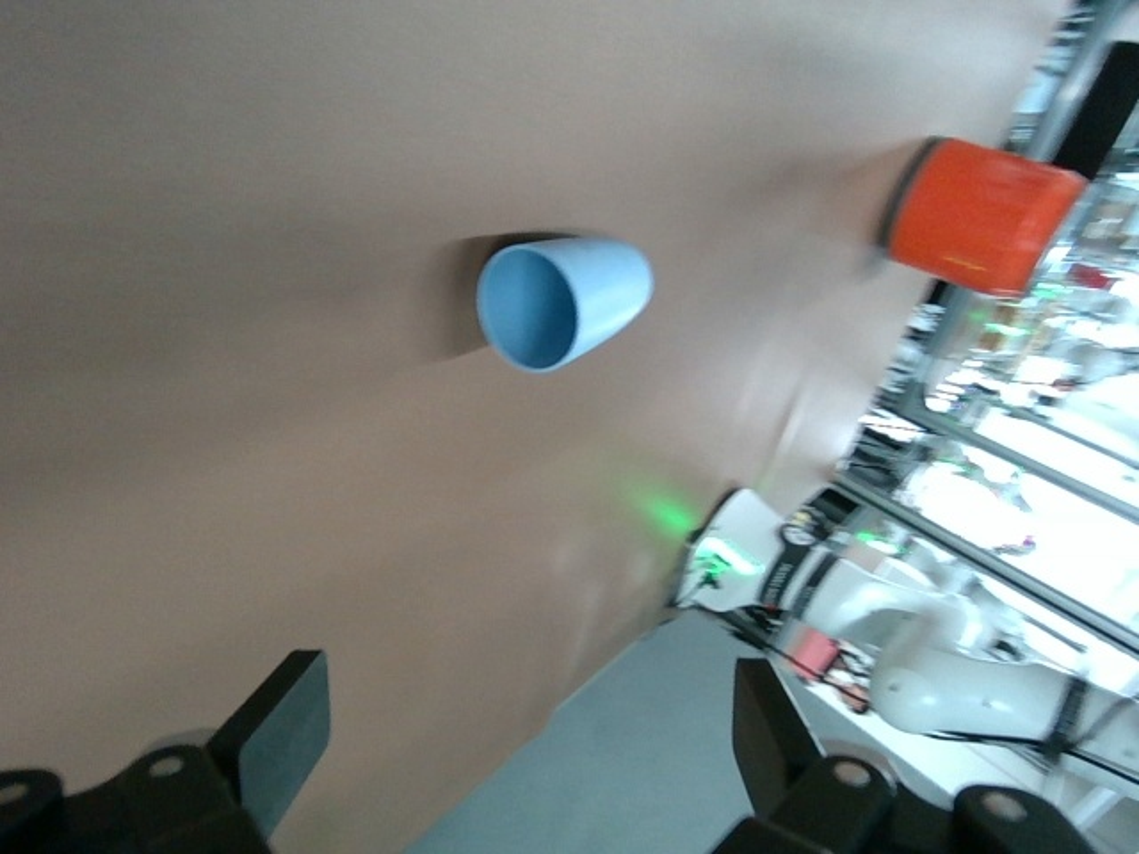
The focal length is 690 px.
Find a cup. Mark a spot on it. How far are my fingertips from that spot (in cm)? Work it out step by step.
Where the fingertips would meet: pixel (531, 695), depth: about 16.4 cm
Cup: pixel (559, 305), depth: about 45.0 cm
Forward = object depth - fingertip depth = 45.0 - 16.4 = 28.6 cm
Right of the fingertips: about 0.0 cm
Down from the fingertips: about -14.7 cm
Total distance = sqrt(forward^2 + right^2 + down^2) = sqrt(28.6^2 + 0.0^2 + (-14.7)^2) = 32.2 cm
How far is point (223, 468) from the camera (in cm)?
34.8
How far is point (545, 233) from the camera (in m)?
0.448
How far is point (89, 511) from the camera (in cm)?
30.5
